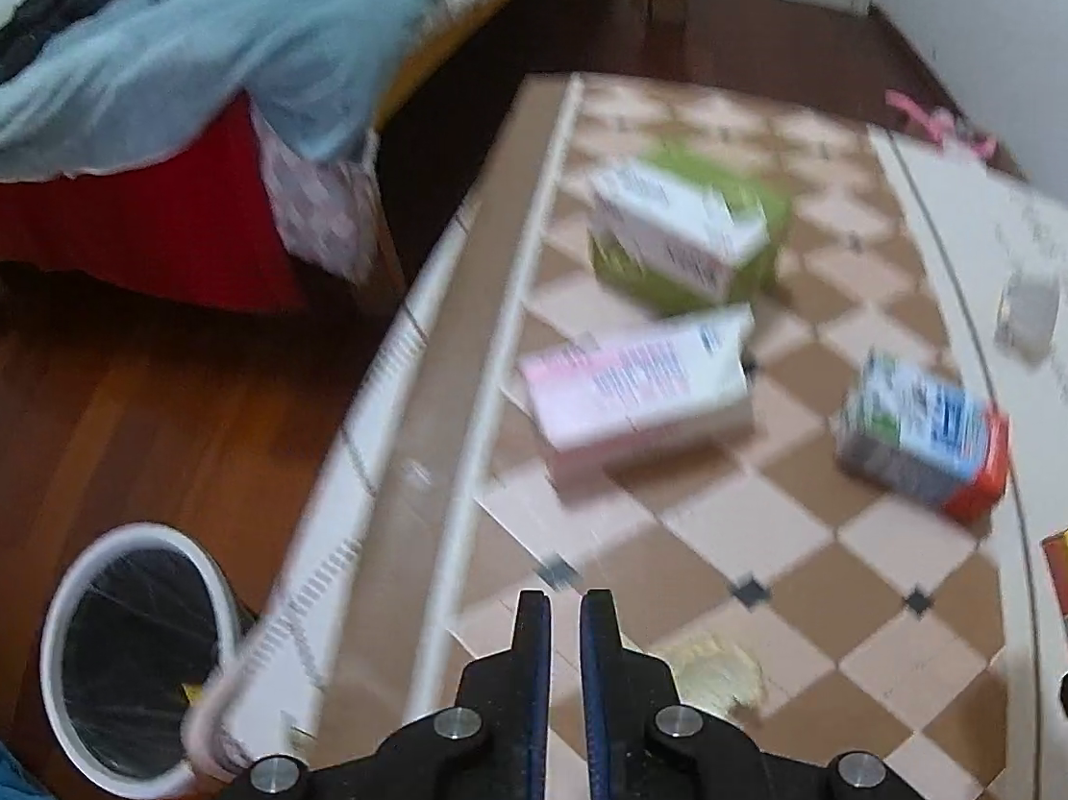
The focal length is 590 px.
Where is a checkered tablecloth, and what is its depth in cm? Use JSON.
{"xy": [796, 531], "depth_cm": 25.1}
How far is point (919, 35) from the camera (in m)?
1.36
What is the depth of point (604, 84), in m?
0.46
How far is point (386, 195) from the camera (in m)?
1.07
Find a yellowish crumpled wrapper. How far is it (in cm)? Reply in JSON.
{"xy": [715, 664], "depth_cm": 22.4}
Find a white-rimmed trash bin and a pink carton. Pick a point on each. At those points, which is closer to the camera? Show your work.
White-rimmed trash bin: pixel (138, 661), depth ≈ 49.7 cm
Pink carton: pixel (637, 396), depth ≈ 24.8 cm
Compare the depths: 24.8 < 49.7
Closer to the camera: pink carton
